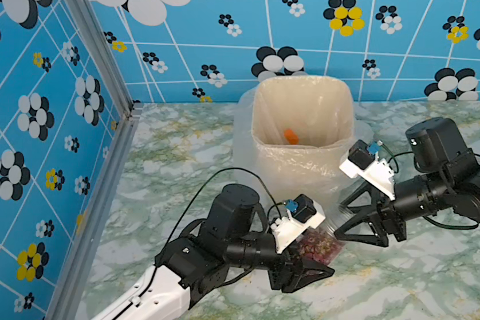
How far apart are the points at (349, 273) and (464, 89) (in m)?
0.66
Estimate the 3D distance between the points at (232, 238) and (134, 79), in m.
0.77
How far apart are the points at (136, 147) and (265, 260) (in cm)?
65.0
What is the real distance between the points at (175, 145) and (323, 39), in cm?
48.8
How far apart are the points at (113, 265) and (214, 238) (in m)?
0.46
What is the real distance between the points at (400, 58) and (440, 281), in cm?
58.6
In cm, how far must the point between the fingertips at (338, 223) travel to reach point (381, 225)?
9.4
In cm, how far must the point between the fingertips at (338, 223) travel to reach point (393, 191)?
11.0
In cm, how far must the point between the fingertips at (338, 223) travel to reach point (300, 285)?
11.3
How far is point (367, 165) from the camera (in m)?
0.60
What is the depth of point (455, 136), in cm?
56.7
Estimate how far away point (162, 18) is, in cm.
105.3
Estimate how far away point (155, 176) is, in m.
1.08
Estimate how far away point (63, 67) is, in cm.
97.5
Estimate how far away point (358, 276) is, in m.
0.91
